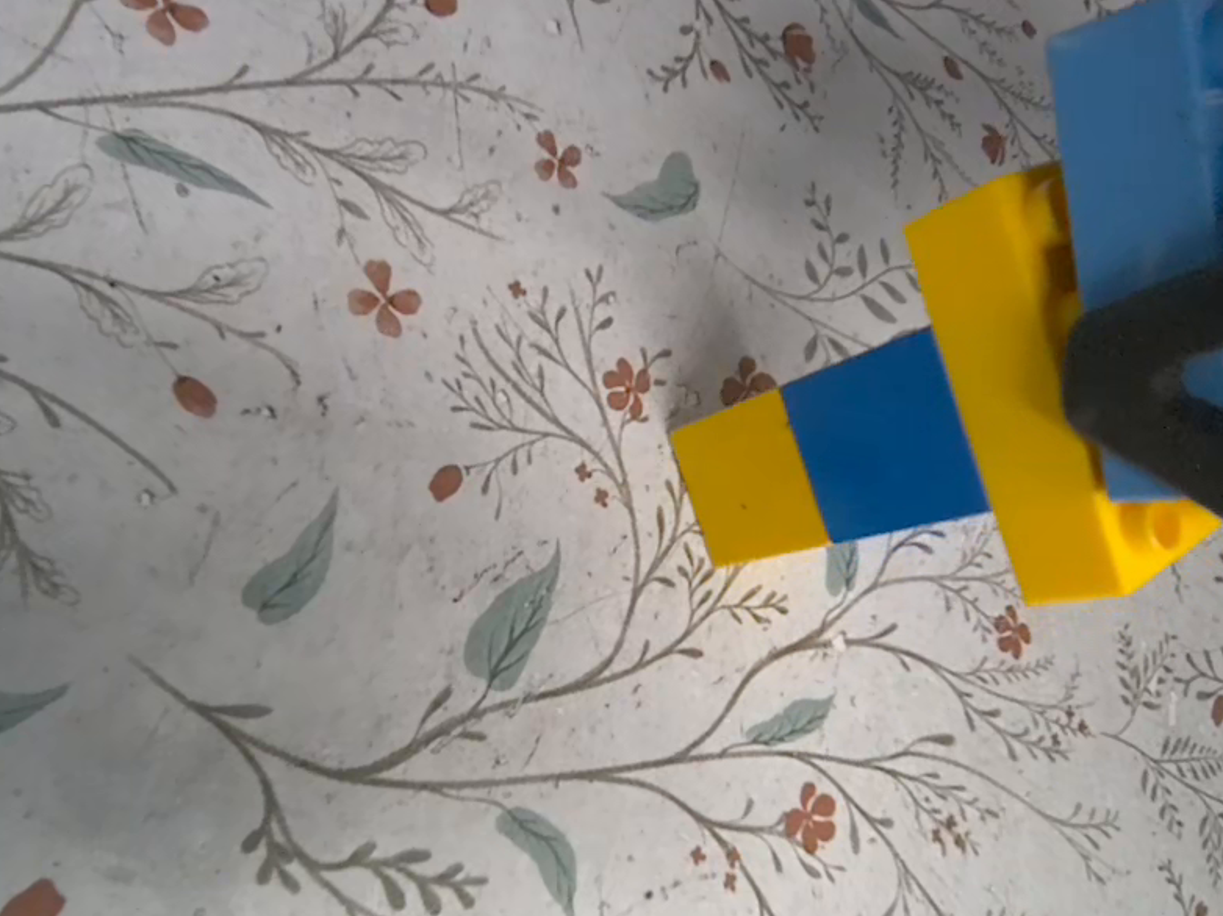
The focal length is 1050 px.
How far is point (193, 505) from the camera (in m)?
0.186
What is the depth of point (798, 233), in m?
0.270
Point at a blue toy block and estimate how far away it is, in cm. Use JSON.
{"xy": [878, 425], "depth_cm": 18.4}
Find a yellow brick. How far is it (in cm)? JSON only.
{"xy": [992, 244], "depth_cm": 14.5}
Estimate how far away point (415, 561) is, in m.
0.206
